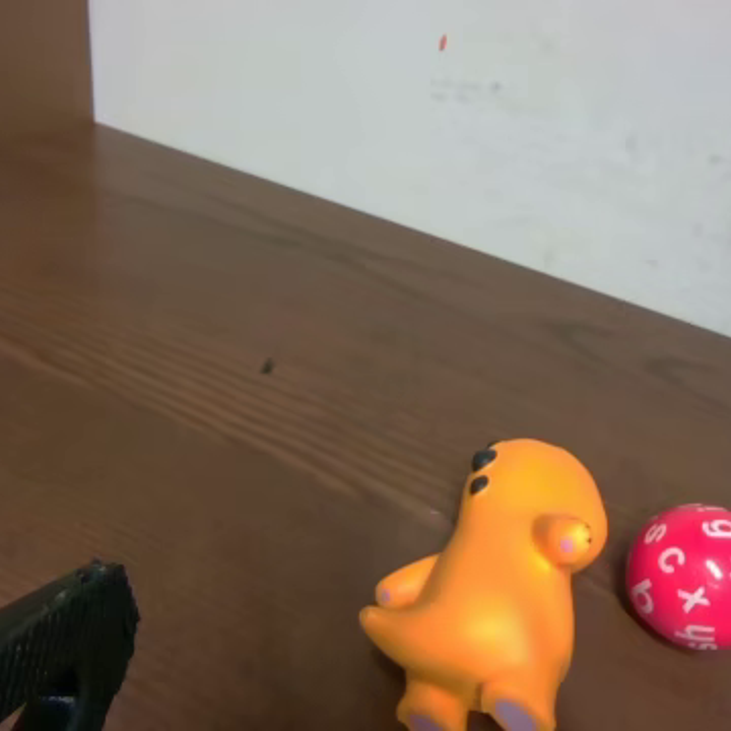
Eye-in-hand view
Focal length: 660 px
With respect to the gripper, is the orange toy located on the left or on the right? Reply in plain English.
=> Right.
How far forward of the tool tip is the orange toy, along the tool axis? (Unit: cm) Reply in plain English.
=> 9.0 cm from the fingertips.
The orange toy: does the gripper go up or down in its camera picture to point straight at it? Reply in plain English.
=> Nudge it down.
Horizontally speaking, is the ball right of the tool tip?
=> Yes.
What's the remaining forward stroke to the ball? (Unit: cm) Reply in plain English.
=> About 14.6 cm.
